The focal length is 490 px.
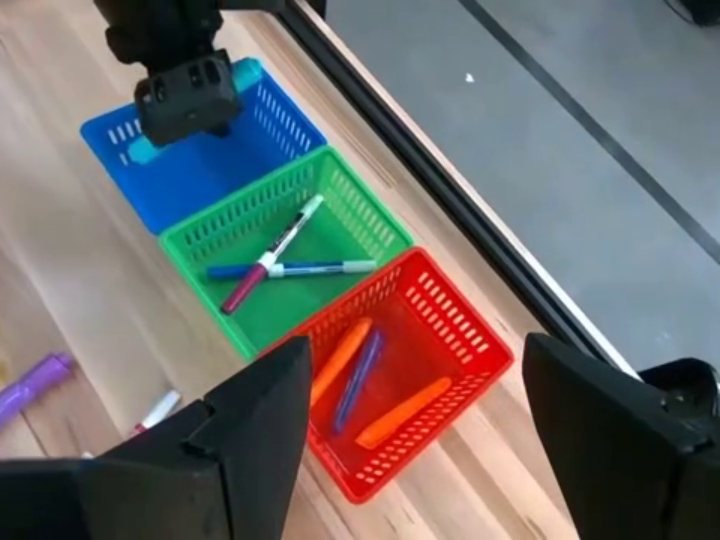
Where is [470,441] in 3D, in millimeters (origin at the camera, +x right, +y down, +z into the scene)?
(86, 133, 375)

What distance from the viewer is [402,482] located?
355 millimetres

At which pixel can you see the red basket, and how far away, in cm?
[405,374], 38.4 cm

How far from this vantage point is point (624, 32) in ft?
6.59

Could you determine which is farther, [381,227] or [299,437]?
[381,227]

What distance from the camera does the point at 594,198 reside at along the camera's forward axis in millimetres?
1607

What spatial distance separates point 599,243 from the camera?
60.25 inches

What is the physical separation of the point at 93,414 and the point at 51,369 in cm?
4.1

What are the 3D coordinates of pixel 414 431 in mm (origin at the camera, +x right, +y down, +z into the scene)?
(39, 113, 340)

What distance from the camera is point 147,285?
38.4 centimetres

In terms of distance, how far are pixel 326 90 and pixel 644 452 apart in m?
0.48

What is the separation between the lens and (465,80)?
1.74m

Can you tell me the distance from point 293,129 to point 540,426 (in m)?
0.37

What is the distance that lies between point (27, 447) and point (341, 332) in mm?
224

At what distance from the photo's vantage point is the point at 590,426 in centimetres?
7.7

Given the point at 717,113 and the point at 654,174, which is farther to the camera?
the point at 717,113

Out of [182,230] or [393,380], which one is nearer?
[182,230]

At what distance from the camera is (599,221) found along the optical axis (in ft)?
5.15

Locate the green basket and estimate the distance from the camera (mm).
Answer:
(333, 234), 423 mm
